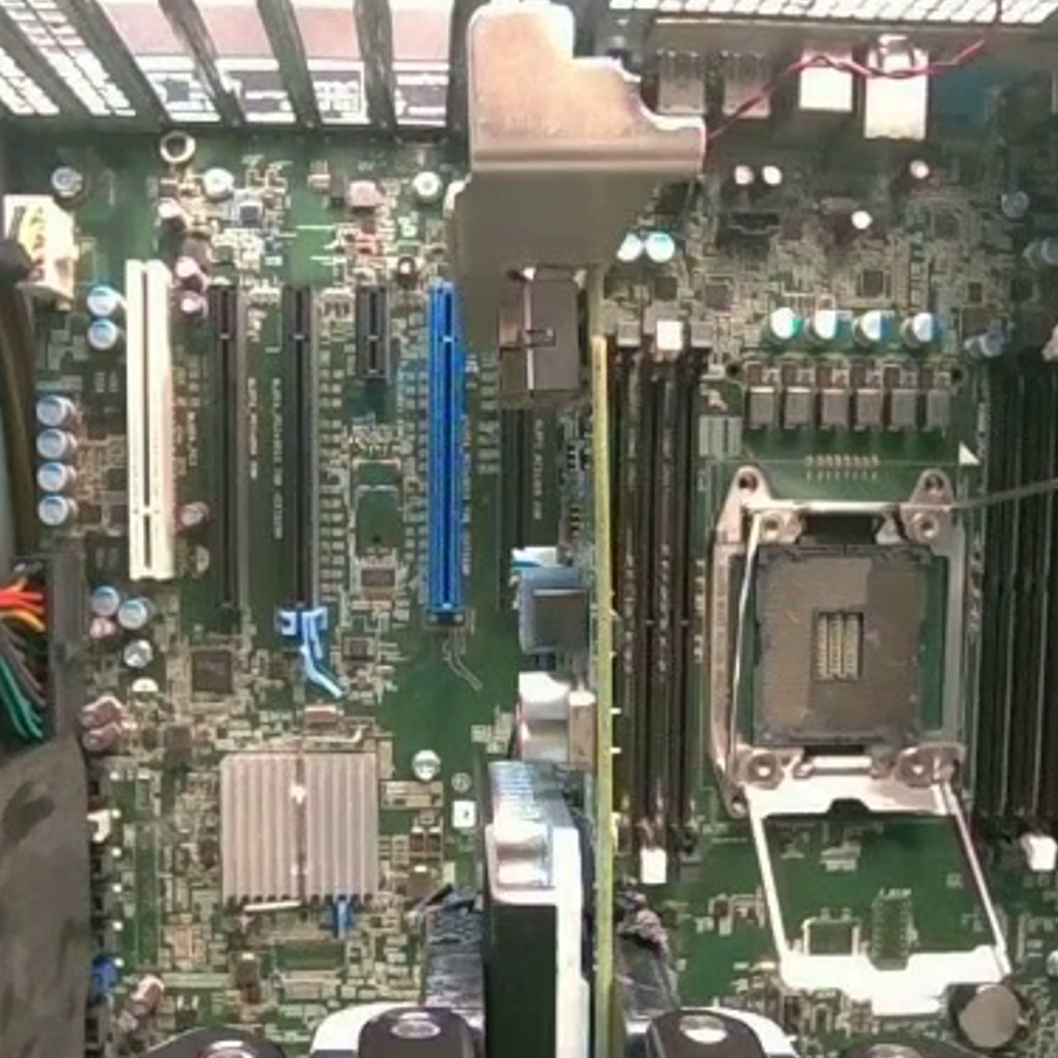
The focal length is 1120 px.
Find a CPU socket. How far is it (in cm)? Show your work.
Position in the image: (842, 658)
Edges: (823, 501), (875, 1012)
Span in the image = sqrt((875 - 823)**2 + (1012 - 501)**2) = 514 px
True span ~ 14.0 cm
Depth = focal length * true span / span in the image = 1120 * 14.0 / 514 = 30.5 cm
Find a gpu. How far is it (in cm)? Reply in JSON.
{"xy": [540, 955], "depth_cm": 12.3}
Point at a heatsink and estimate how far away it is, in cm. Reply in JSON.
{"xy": [300, 825], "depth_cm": 31.9}
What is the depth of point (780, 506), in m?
0.32
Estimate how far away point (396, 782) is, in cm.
32.4
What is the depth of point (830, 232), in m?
0.32
